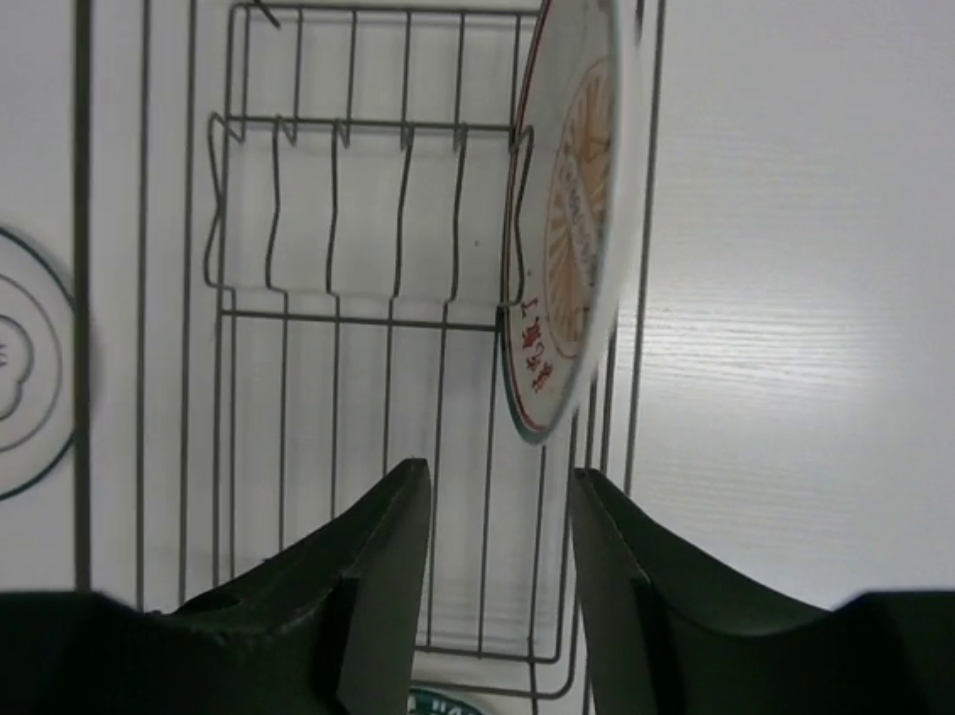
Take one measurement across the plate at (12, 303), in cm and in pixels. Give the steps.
Actual size ≈ 16.3 cm
Edges: (13, 235), (13, 494)
Apparent size = 494 − 235 = 259 px
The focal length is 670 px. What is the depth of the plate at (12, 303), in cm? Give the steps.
Distance from the camera = focal length × actual size ÷ apparent size = 670 × 16.3 ÷ 259 = 42.2 cm
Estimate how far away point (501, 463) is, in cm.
39.1
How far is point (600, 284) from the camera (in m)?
0.193
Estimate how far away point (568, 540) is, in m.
0.390
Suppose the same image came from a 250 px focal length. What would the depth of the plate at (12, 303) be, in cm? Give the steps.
Distance from the camera = focal length × actual size ÷ apparent size = 250 × 16.3 ÷ 259 = 15.7 cm
